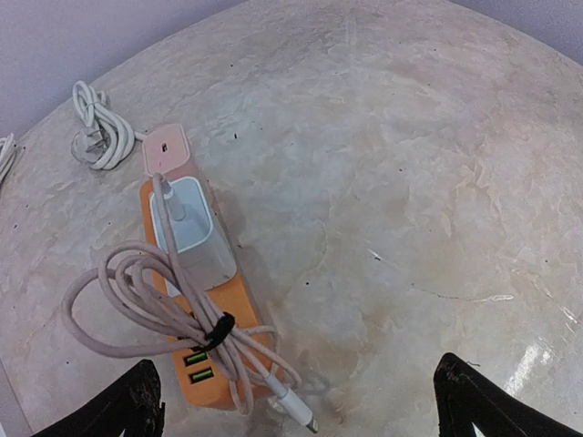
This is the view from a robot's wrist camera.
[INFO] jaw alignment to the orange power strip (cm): 4 left, then 4 down
